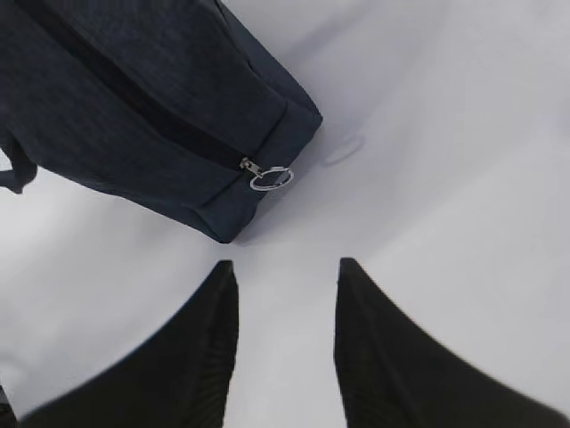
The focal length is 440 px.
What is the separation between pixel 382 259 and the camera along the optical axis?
31.7cm

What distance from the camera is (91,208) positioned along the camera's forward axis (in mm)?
405

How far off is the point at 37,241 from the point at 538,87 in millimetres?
440

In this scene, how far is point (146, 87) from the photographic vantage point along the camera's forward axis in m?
0.210

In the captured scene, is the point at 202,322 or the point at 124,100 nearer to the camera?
the point at 202,322

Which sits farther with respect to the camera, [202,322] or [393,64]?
[393,64]

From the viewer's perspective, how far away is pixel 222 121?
0.246 meters

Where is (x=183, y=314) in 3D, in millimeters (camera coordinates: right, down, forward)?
(-21, 23, 88)

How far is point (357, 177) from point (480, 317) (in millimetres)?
127

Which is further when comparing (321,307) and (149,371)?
(321,307)

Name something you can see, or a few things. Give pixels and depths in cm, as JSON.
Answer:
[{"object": "bag", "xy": [134, 97], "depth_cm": 21.0}]

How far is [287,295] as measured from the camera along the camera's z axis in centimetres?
33.3

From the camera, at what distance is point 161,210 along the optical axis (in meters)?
0.301

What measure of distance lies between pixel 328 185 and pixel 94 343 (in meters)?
0.240

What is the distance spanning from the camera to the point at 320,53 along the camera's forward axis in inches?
14.42

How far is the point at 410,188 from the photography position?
321 millimetres

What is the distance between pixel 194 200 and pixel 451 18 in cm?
23.9

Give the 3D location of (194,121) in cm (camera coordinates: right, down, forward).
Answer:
(-4.9, -4.0, 23.3)
